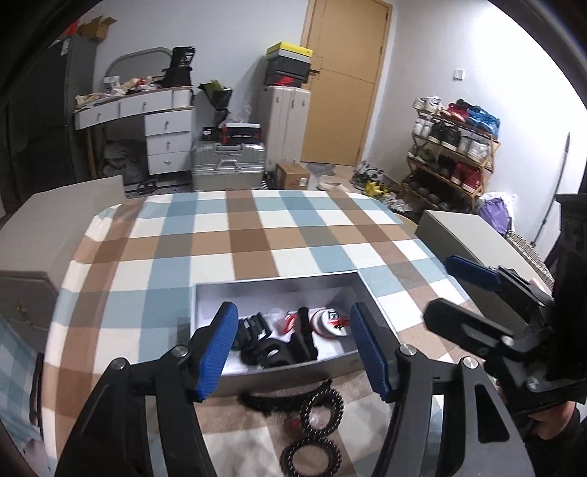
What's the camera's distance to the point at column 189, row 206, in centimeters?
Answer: 43.1cm
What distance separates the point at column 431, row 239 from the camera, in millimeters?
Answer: 481mm
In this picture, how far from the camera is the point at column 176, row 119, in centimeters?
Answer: 117.7cm
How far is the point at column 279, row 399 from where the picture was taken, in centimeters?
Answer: 17.6cm
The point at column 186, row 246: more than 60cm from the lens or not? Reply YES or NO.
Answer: NO
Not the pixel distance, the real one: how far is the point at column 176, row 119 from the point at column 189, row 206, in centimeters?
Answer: 122.3cm
